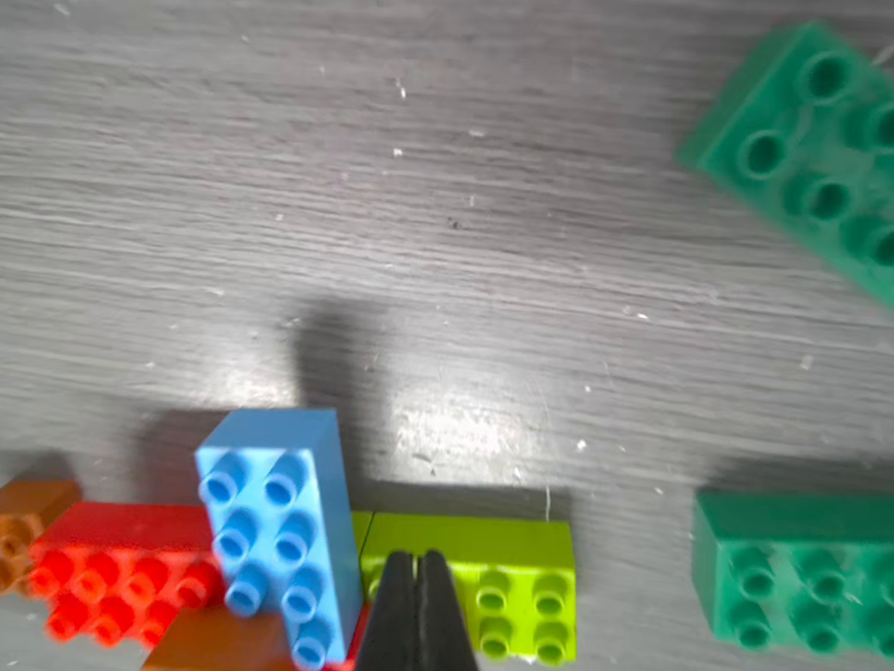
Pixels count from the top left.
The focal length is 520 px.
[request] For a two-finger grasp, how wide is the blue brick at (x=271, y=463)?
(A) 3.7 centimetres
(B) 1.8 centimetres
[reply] A
